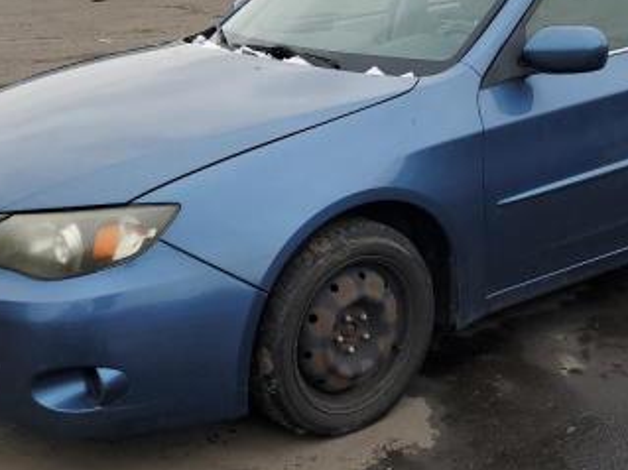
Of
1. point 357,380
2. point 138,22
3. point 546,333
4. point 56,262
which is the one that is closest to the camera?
point 56,262

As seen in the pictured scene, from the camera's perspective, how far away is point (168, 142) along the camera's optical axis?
305cm

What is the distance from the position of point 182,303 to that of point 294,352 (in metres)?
0.43

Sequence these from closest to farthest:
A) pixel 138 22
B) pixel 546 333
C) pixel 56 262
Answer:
pixel 56 262, pixel 546 333, pixel 138 22

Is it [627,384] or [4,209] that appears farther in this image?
[627,384]

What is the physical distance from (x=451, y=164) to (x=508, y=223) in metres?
0.37

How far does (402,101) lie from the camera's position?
328cm

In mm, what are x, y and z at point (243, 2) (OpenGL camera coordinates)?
(-327, 1072, -4667)

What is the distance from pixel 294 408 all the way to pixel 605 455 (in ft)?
3.24

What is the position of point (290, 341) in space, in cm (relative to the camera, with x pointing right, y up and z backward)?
(-7, -31, -305)

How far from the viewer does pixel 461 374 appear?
12.3ft

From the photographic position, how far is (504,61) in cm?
350

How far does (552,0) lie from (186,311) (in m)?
1.84

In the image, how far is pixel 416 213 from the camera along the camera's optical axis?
3.34 metres

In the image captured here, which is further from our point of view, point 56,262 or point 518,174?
point 518,174

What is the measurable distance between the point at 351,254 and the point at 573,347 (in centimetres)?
128

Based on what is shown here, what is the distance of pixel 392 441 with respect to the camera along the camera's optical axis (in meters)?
3.31

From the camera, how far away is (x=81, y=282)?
279 cm

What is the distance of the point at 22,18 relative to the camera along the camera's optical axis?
1581 cm

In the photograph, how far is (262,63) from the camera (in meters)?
3.74

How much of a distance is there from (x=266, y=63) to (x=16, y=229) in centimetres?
124

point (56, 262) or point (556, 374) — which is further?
point (556, 374)

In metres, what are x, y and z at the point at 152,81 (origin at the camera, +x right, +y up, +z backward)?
(-0.58, 0.55, -3.67)
